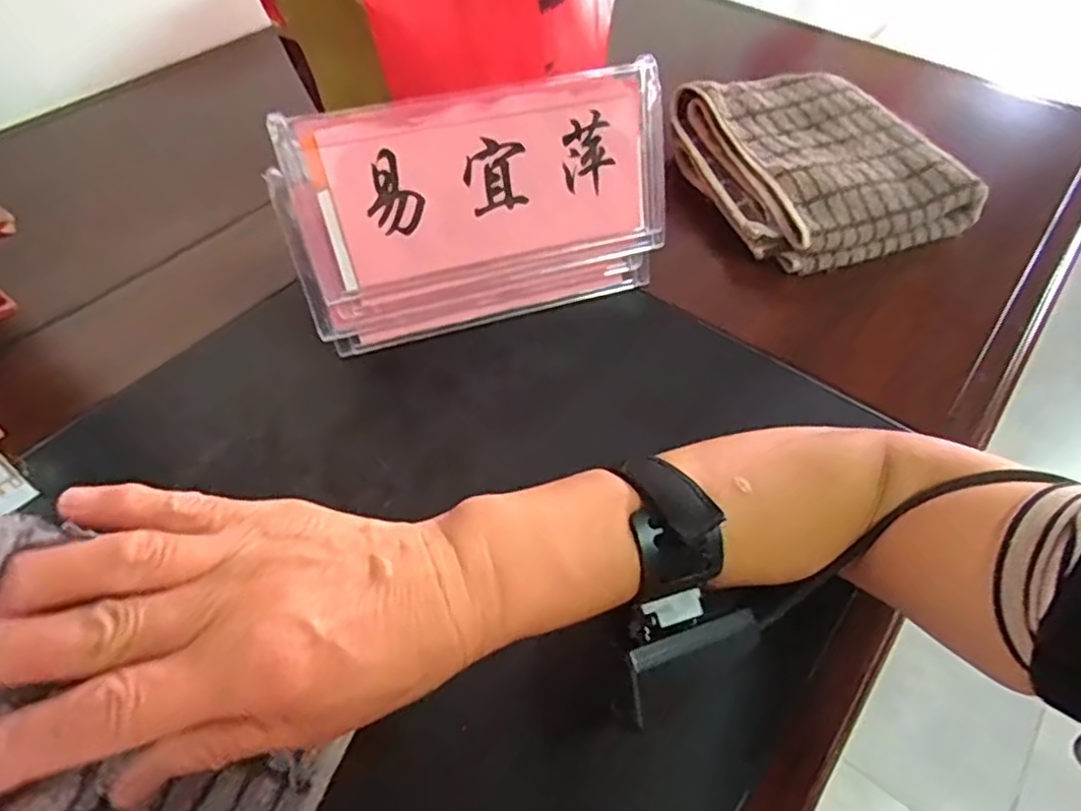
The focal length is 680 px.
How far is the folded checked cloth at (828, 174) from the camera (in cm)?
52.0
